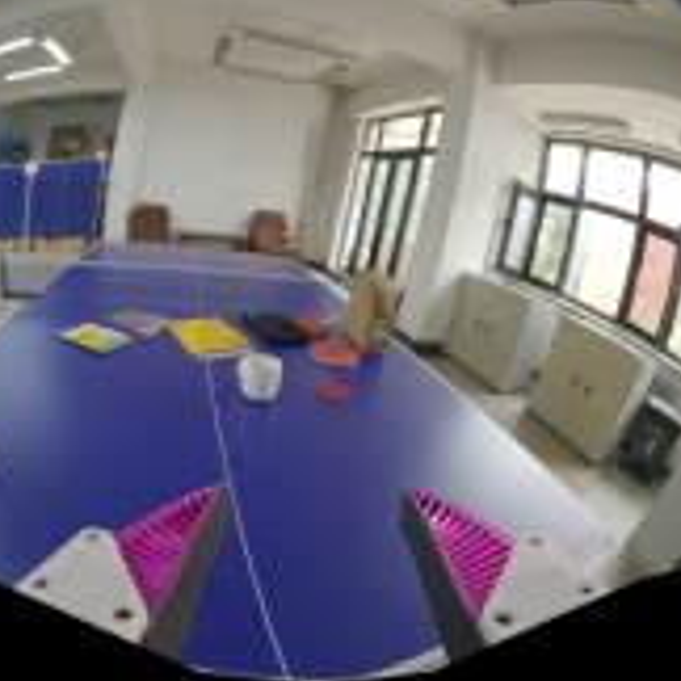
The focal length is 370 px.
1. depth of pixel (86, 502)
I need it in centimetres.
42 centimetres
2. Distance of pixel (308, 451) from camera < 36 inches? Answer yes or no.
Yes
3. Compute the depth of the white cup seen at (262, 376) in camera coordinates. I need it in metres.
0.81 metres
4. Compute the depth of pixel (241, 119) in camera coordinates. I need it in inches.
216 inches
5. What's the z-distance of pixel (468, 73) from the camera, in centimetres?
283 centimetres
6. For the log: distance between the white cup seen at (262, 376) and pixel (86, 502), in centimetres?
47 centimetres
